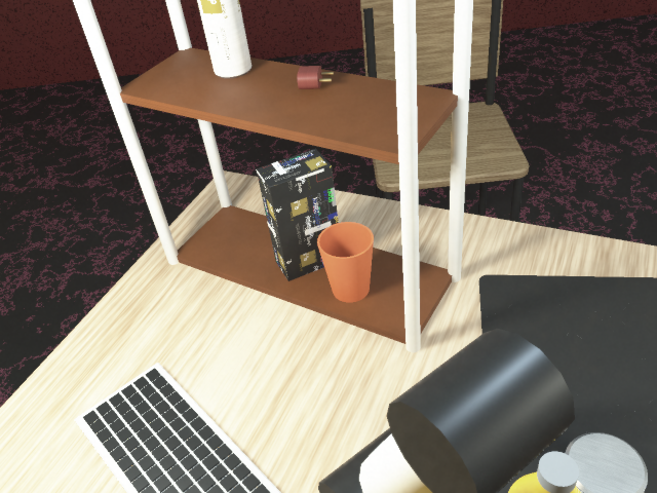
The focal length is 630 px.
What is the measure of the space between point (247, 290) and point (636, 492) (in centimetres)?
60.0

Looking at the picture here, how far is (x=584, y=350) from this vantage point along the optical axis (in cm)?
85.1

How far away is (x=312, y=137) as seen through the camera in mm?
738

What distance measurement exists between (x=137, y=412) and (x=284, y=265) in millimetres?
299

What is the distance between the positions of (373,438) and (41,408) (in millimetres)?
461

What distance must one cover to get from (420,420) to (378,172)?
157.7cm

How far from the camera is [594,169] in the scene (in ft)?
8.27

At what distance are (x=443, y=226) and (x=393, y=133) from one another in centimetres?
39.0

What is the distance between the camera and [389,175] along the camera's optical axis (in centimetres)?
184.4

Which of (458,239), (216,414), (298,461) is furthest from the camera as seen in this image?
(458,239)

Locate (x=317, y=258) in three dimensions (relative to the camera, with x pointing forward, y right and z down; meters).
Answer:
(0.993, -0.017, 0.019)

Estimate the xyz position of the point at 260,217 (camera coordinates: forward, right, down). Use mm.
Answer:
(1129, -122, -52)

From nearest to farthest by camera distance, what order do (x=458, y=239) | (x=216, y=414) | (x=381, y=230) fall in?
(x=216, y=414) → (x=458, y=239) → (x=381, y=230)

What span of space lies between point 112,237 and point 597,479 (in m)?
2.18

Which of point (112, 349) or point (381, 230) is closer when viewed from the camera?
point (112, 349)

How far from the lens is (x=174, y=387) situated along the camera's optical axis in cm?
86.1

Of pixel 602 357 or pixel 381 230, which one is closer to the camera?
pixel 602 357

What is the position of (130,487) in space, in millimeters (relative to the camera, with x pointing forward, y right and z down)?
(755, -236, 287)

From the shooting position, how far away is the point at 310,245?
97.2 cm

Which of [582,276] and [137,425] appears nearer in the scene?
[137,425]

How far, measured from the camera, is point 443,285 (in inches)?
37.58

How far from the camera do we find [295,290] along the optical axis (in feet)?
3.21

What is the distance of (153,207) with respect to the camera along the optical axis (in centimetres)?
99.7
